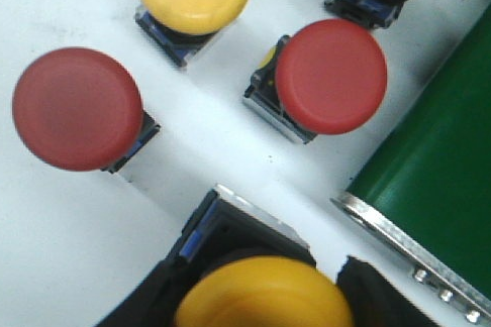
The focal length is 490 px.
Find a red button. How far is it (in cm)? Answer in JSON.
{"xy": [76, 100], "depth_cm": 15.3}
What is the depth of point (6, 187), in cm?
22.1
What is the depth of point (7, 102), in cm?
21.9
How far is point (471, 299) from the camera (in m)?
0.18
